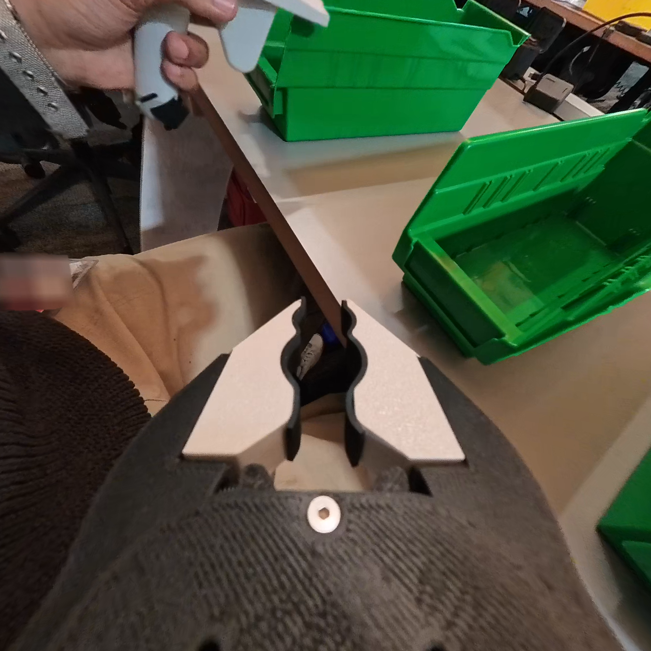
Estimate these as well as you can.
[request] Check which of point <536, 221> and point <33, 415> is farther from the camera.
a. point <33, 415>
b. point <536, 221>
[reply] b
[request] Camera-to-point <370, 175> range?
a. 203.8 cm
b. 55.9 cm
c. 29.3 cm
d. 106.7 cm
[reply] c
[request] Tell me the distance between point <536, 221> and point <320, 559>.
a. 37.6 cm
b. 55.5 cm
[reply] a
[request] Could you check which is nearer to the camera, point <441, 412> or point <209, 165>?
a. point <441, 412>
b. point <209, 165>
[reply] a
